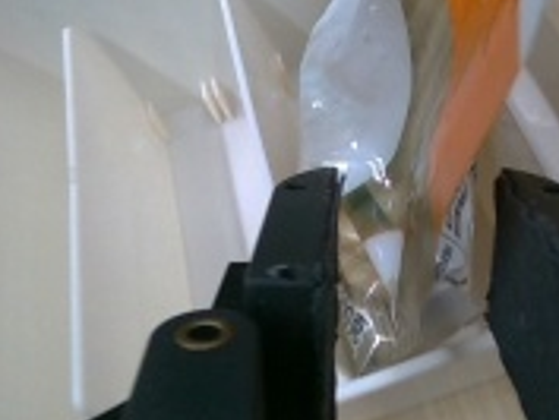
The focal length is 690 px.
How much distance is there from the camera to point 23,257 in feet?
0.684

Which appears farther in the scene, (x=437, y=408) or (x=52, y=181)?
(x=52, y=181)

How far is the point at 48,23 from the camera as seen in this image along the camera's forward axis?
8.68 inches

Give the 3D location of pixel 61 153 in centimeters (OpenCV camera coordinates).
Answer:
(-7.4, -2.0, 24.2)

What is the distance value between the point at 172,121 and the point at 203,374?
0.664ft

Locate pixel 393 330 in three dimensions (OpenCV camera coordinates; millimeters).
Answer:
(25, 26, 147)

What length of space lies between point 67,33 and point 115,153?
1.58 inches

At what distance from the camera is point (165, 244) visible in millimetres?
227

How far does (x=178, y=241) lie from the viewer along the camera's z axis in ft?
0.770

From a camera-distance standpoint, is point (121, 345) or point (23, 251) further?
point (23, 251)

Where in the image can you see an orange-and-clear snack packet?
[434,61]

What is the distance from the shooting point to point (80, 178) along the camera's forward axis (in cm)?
18.1

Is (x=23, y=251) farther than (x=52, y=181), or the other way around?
(x=52, y=181)

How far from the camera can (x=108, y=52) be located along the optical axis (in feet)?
0.765

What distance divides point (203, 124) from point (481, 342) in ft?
0.502

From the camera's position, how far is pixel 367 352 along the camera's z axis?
0.152m

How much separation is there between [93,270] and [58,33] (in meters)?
0.092

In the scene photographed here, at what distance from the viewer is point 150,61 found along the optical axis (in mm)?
241
